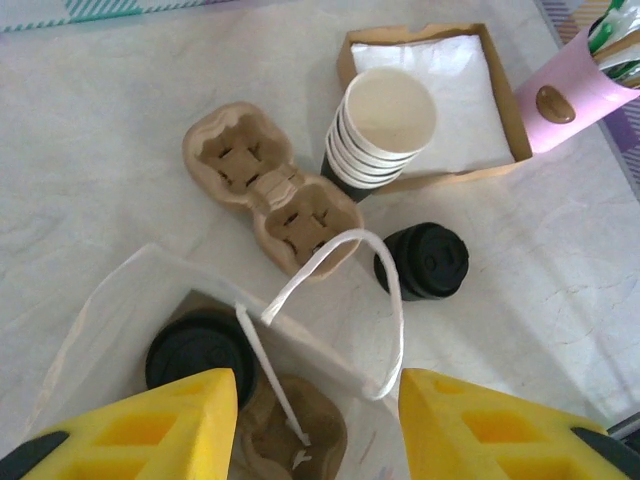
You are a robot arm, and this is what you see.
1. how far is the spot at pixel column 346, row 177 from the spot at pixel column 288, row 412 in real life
around 249 mm
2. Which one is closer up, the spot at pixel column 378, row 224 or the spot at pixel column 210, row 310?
the spot at pixel column 210, row 310
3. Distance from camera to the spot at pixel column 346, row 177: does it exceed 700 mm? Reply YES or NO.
NO
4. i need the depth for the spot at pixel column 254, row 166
around 466 mm
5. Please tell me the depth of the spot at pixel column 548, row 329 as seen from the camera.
around 520 mm
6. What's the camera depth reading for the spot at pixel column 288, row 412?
around 405 mm
